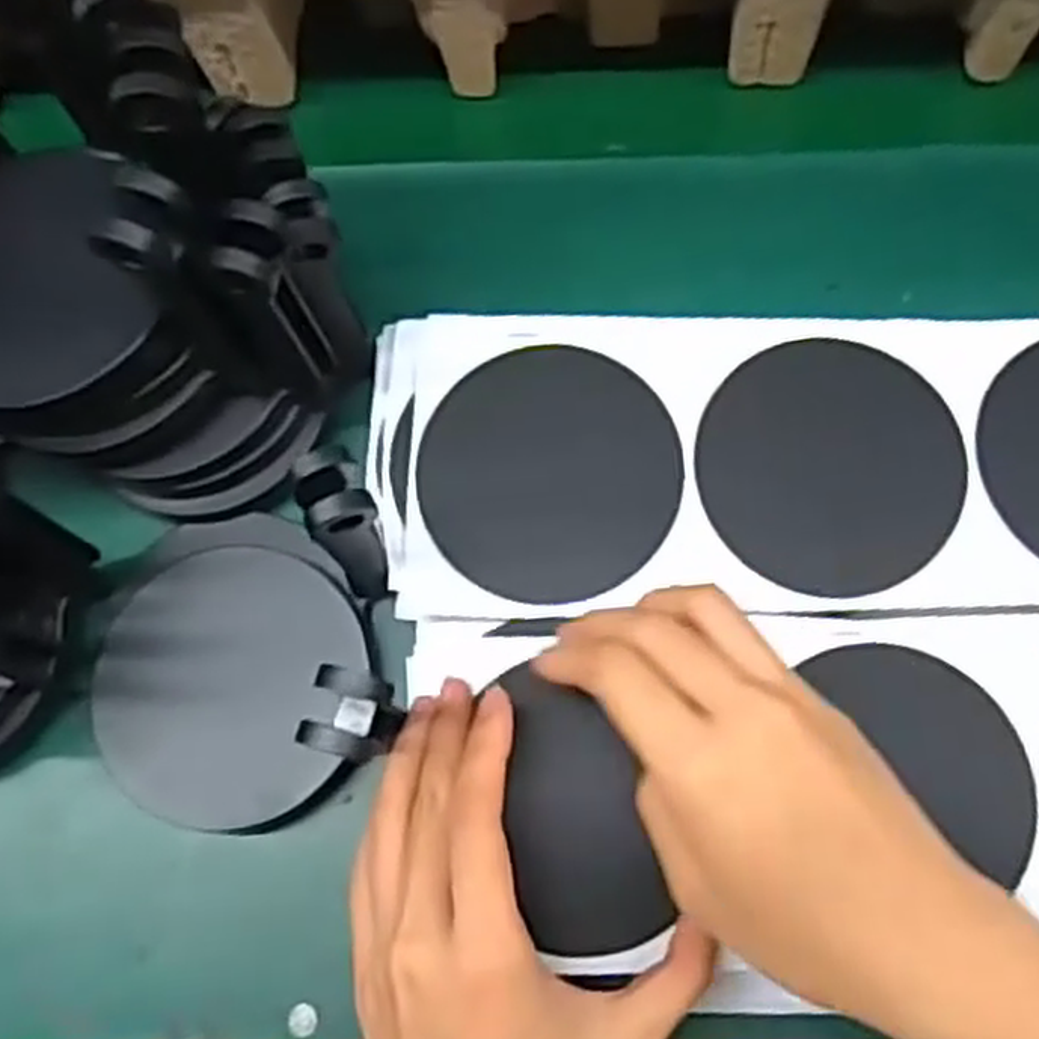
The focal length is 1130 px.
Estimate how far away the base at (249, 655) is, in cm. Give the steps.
Endpoints: (245, 515), (243, 834)
Real size ≈ 11.8 cm
Apparent size = √((245 - 243)² + (834 - 515)²) = 319 px
Depth = focal length · real size / apparent size = 1130 · 11.8 / 319 = 41.8 cm
